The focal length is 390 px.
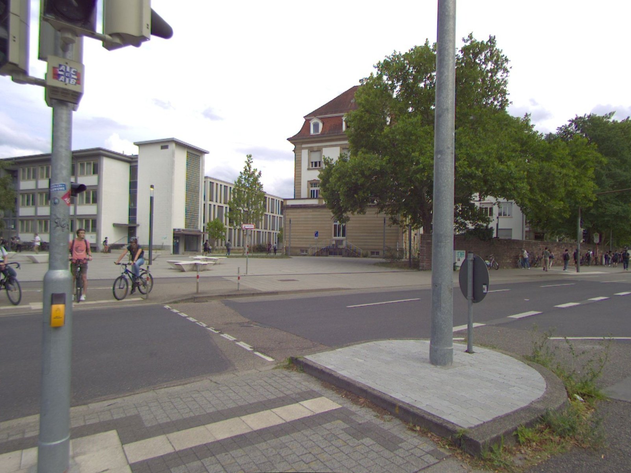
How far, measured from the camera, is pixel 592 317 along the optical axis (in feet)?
28.1

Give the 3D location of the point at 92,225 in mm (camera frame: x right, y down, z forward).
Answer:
(-25593, -1227, 43439)

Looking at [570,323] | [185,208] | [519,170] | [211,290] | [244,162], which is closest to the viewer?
[570,323]

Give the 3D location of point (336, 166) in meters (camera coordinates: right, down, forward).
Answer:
(1.42, -4.54, 26.38)

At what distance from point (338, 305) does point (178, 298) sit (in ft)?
15.2

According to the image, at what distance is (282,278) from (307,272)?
298cm

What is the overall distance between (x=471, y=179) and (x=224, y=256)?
16.6 metres

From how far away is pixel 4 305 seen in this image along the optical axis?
8.85 m

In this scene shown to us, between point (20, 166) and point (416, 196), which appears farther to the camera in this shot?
point (20, 166)

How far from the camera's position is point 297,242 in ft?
157

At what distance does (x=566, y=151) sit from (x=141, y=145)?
4241cm

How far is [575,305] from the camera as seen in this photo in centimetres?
1026

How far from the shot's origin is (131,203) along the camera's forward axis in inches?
1836

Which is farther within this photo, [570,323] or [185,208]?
[185,208]

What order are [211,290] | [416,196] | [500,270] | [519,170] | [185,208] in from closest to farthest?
[211,290] < [519,170] < [500,270] < [416,196] < [185,208]

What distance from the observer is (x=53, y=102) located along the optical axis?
2285 millimetres

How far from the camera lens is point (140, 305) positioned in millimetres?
9354

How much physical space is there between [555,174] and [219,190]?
191 feet

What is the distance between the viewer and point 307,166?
51320mm

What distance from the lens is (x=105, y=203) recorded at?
144 feet

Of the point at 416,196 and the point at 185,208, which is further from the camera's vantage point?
the point at 185,208

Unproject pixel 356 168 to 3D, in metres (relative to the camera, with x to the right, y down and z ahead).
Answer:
(2.64, -4.26, 25.38)

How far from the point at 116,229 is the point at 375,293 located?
41.8 m
